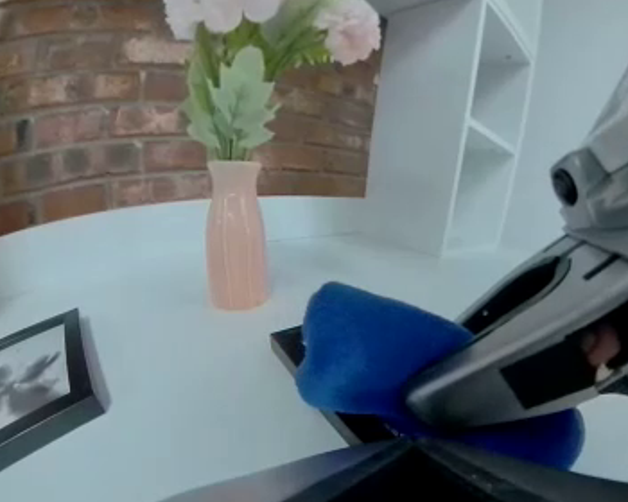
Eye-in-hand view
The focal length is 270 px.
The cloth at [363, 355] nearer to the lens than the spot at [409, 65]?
yes

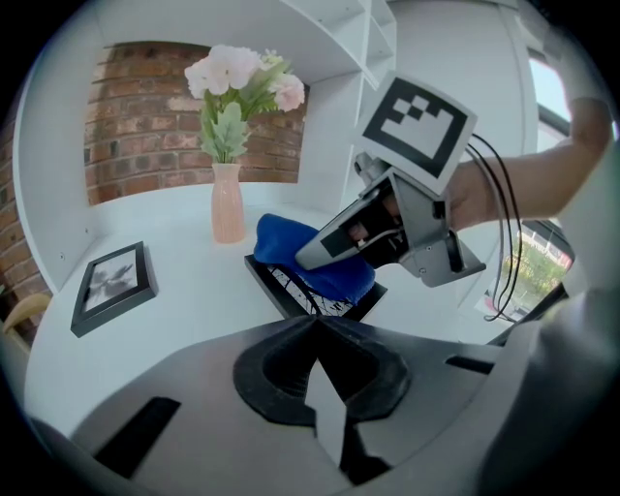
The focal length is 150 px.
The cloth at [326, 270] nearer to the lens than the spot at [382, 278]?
yes

